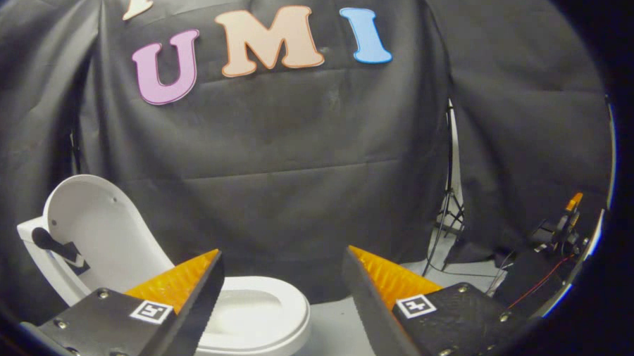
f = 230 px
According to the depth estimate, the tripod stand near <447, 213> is 1019mm from the camera.
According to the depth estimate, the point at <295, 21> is 683mm from the camera.
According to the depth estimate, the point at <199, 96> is 711mm from the camera.
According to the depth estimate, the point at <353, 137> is 808mm from the camera.
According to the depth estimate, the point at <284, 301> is 467mm from the camera.
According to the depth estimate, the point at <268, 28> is 676mm from the camera.
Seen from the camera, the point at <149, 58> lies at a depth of 633mm.
